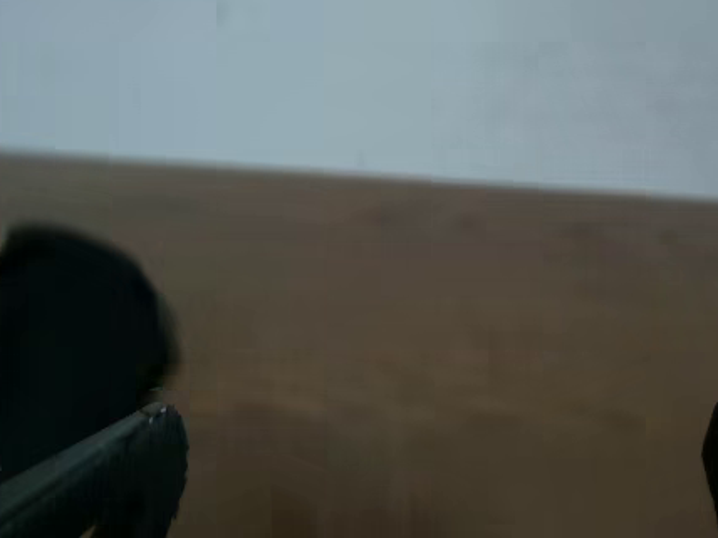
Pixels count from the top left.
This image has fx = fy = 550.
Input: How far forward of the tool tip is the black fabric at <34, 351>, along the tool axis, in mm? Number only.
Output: 155
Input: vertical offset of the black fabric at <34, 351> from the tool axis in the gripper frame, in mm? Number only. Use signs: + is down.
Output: 105
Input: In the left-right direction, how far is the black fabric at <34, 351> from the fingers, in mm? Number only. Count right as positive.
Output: -208
